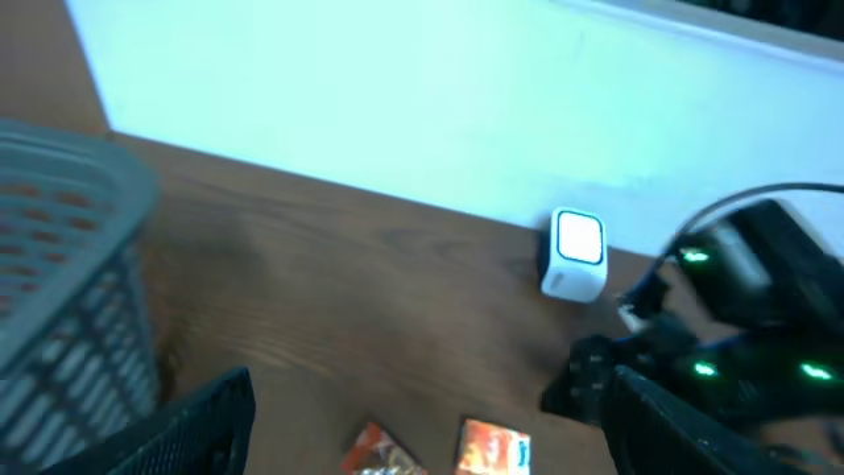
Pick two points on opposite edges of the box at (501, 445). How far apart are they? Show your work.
Actual size ≈ 7.9 cm
Opposite edges: (456, 445), (530, 445)
Size in the image = 530 - 456 = 74 px
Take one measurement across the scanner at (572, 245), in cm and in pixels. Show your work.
Actual size ≈ 13.9 cm
Opposite edges: (572, 209), (572, 300)
Size in the image = 300 - 209 = 91 px
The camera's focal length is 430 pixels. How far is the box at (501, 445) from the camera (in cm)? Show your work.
Distance from the camera = focal length × actual size / size in the image = 430 × 7.9 / 74 = 45.9 cm
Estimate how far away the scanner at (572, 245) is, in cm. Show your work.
Distance from the camera = focal length × actual size / size in the image = 430 × 13.9 / 91 = 65.7 cm
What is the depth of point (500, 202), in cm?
73.3
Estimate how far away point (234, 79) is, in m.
0.648
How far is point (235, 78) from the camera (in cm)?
64.7
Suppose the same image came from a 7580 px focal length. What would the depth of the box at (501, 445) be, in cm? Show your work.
Distance from the camera = focal length × actual size / size in the image = 7580 × 7.9 / 74 = 809.2 cm
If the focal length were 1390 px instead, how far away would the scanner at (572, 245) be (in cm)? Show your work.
Distance from the camera = focal length × actual size / size in the image = 1390 × 13.9 / 91 = 212.3 cm
